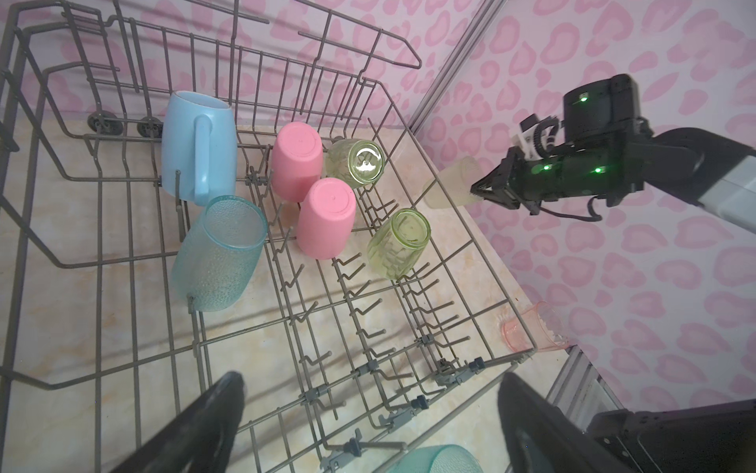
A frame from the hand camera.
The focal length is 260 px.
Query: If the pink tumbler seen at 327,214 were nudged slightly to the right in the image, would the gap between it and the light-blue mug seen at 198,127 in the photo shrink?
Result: no
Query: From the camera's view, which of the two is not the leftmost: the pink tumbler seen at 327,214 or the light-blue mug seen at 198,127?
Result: the pink tumbler
